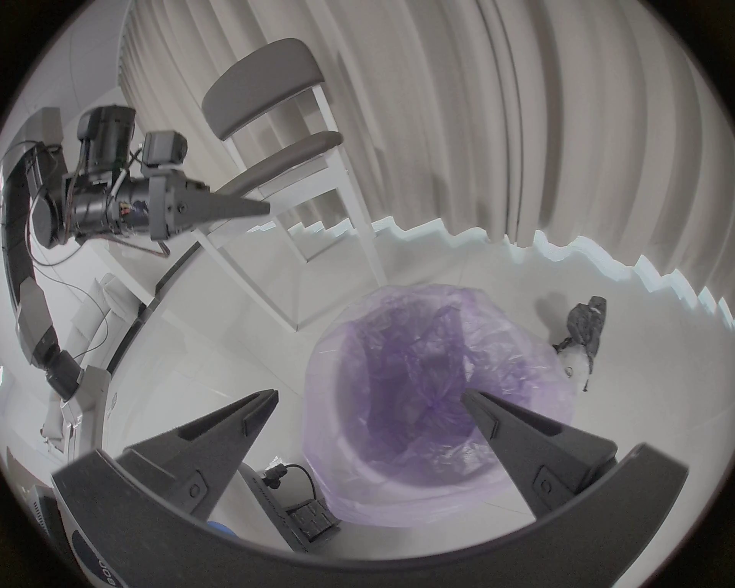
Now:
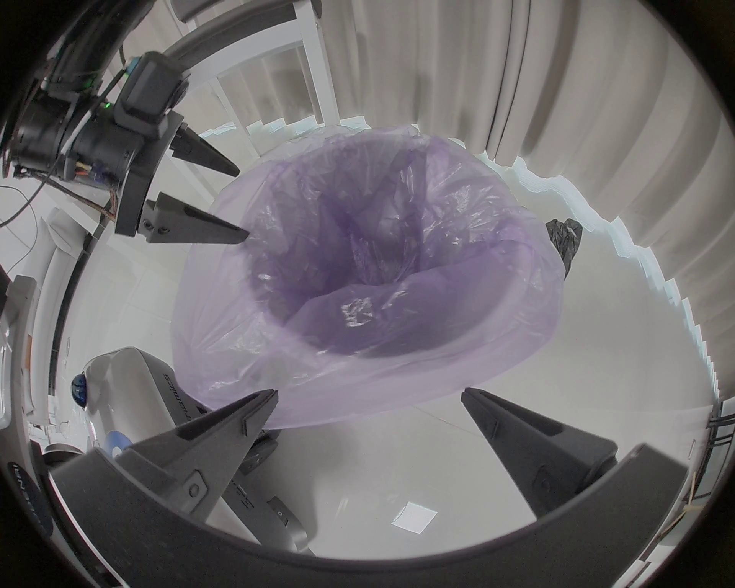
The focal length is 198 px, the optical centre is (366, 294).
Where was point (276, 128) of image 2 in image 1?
[316, 230]
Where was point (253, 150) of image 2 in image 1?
[297, 252]
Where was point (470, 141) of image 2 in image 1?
[490, 229]
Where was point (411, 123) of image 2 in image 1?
[435, 219]
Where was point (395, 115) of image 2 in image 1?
[419, 214]
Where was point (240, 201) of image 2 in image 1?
[324, 372]
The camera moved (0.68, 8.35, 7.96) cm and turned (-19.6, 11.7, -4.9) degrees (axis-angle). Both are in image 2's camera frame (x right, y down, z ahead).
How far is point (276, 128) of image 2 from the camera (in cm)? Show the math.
Match in image 1: (316, 230)
Lens distortion: too large to triangulate
Depth by eye ≈ 73.6 cm
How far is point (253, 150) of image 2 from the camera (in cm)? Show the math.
Match in image 1: (297, 252)
Lens distortion: too large to triangulate
Depth by eye ≈ 59.8 cm
